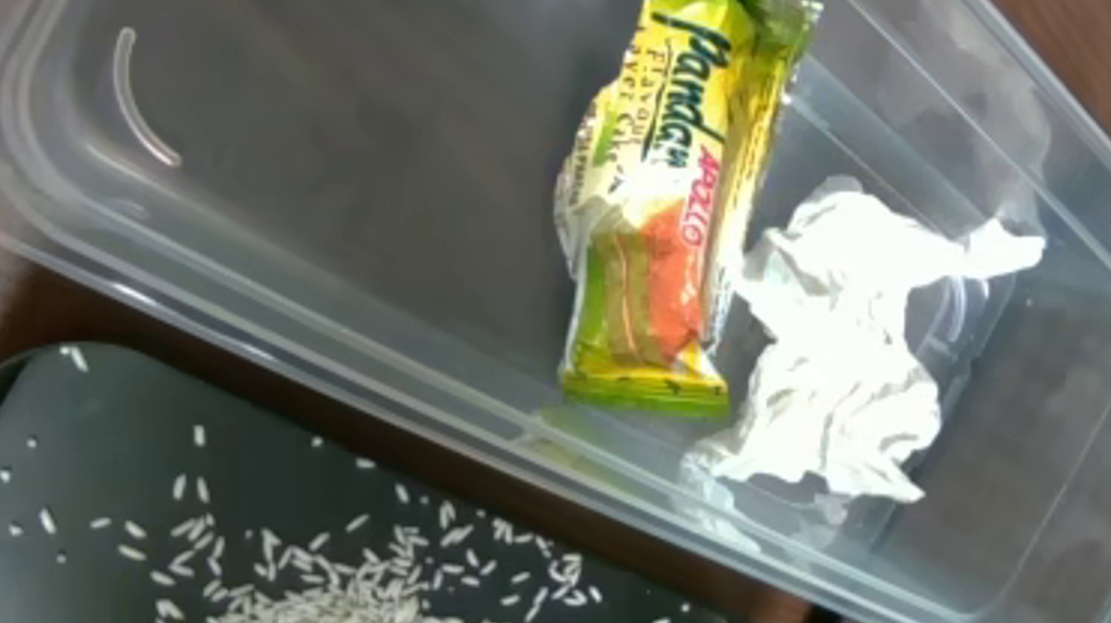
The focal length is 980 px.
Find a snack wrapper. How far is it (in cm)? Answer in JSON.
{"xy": [657, 184], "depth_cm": 25.1}
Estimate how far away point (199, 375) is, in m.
0.250
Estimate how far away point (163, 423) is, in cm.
24.8
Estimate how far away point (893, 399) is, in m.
0.316
